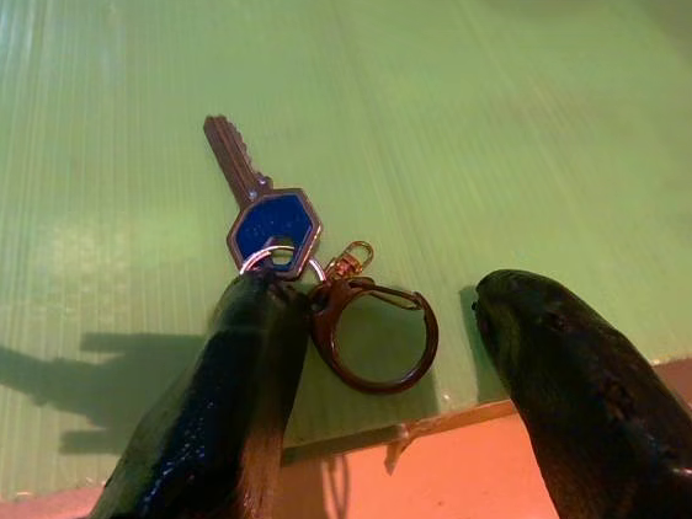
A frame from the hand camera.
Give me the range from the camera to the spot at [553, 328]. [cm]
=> The spot at [553, 328] sits about 7.5 cm away.
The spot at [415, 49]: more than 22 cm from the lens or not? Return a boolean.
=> false
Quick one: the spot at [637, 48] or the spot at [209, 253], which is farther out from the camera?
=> Farther: the spot at [637, 48]
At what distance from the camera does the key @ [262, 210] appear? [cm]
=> It's 12.2 cm away.
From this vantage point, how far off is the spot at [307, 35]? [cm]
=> I'd estimate 17.0 cm.
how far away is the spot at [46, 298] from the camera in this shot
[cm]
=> Somewhere near 10.8 cm.
